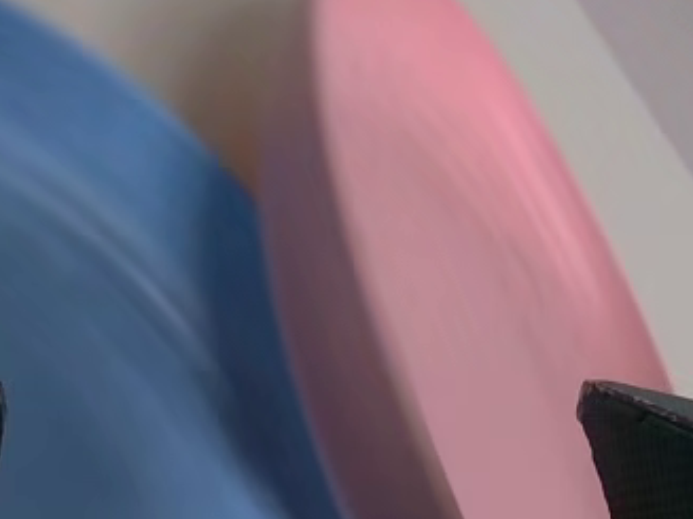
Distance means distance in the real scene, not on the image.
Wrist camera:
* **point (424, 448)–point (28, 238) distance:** 7.1 centimeters
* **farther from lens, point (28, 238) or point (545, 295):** point (545, 295)
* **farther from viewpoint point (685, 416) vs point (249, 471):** point (249, 471)
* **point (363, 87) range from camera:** 20.8 centimeters
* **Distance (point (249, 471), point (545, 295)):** 13.0 centimeters
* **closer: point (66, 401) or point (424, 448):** point (424, 448)
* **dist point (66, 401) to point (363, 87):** 11.5 centimeters
